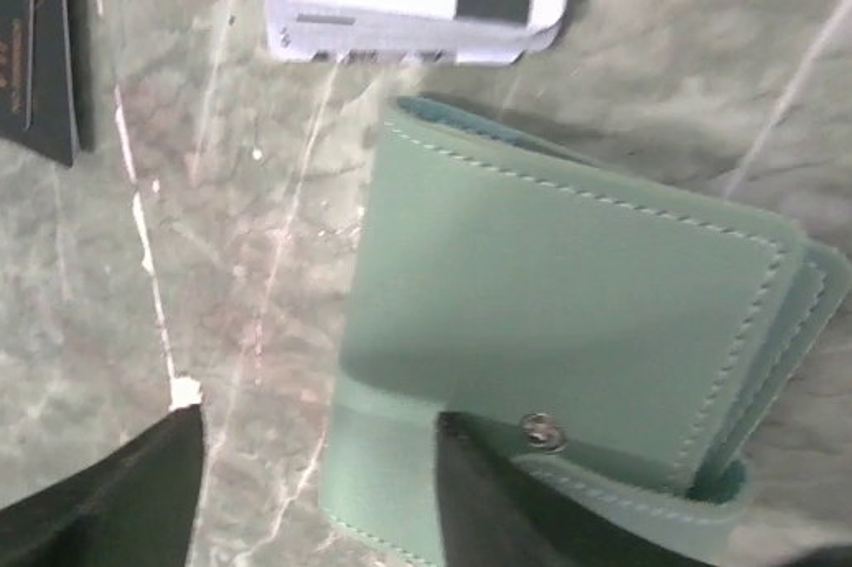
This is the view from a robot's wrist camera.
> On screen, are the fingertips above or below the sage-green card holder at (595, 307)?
below
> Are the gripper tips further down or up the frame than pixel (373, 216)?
down
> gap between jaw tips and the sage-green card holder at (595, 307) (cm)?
6.4
